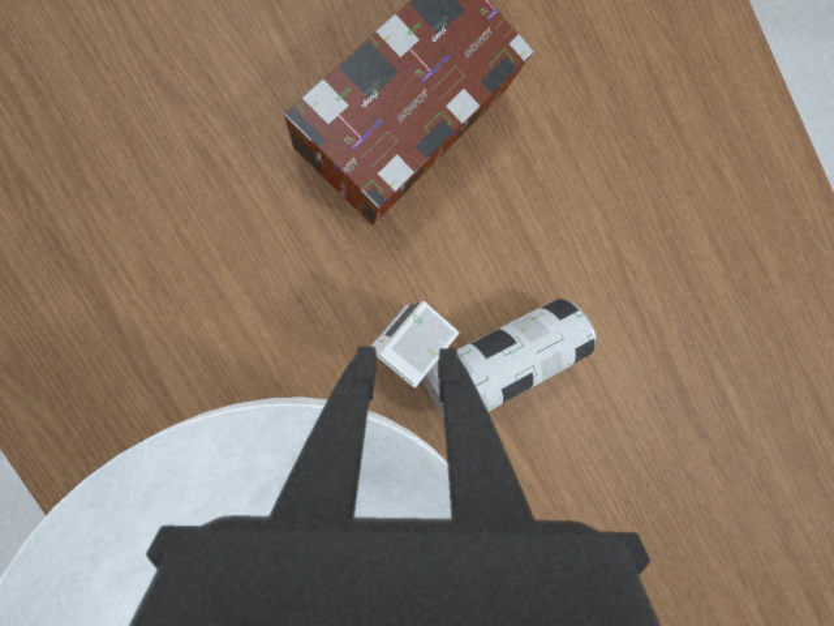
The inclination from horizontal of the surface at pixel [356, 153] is 0 degrees.
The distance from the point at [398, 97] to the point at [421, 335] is 17 cm.
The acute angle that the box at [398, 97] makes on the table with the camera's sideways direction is 47 degrees.
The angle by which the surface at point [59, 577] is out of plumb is 19 degrees.
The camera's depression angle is 78 degrees.
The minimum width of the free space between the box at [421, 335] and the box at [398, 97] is 7 cm.
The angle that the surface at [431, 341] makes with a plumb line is 90 degrees.
